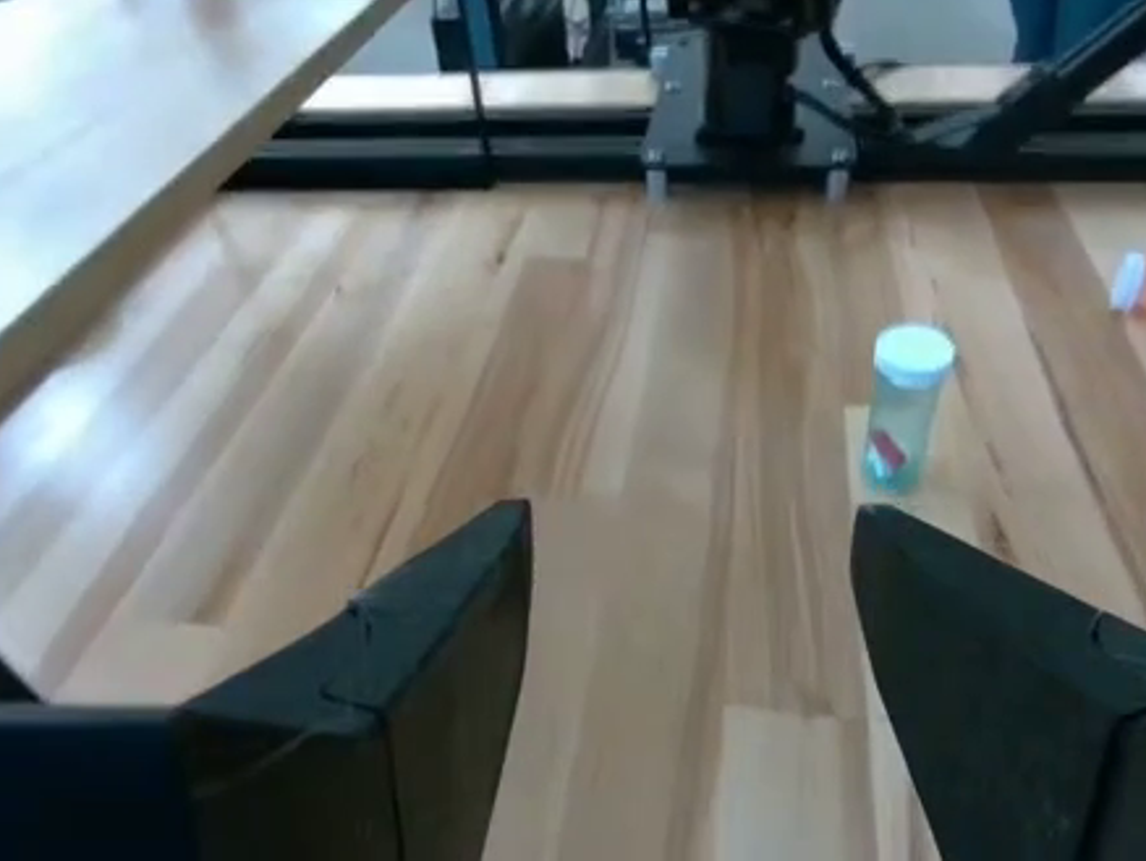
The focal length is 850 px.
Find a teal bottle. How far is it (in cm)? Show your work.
Position in the image: (909, 401)
Edge pixels: (869, 404), (934, 411)
Apparent span = √((934 - 869)² + (411 - 404)²) = 65 px
Real span ≈ 2.3 cm
Distance from the camera = focal length × real span / apparent span = 850 × 2.3 / 65 = 30.1 cm
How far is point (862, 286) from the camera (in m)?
0.428
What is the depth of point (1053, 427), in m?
0.343
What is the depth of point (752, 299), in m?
0.425
